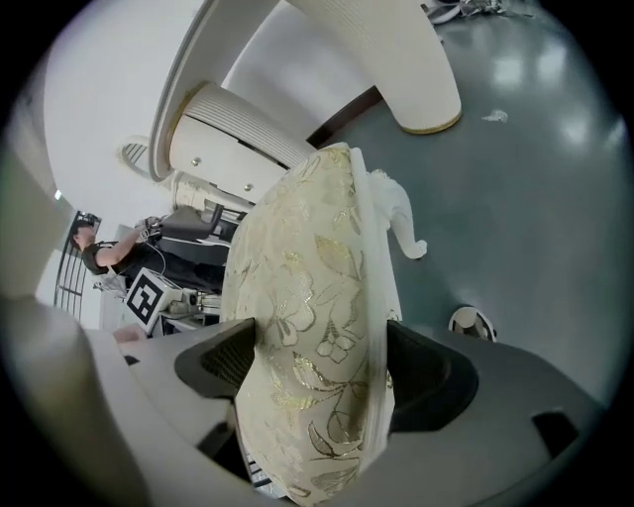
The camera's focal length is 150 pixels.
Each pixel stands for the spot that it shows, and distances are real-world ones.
[INFO] distance from the point at [426, 270] to the point at [310, 114]: 1.03 m
[INFO] estimated depth of the point at [193, 273]: 0.92 m
[INFO] the point at [399, 147] depth value: 0.49 m
[INFO] the point at [426, 270] distance from viewpoint: 0.35 m
[INFO] lens-to-point at [222, 232] distance: 1.80 m
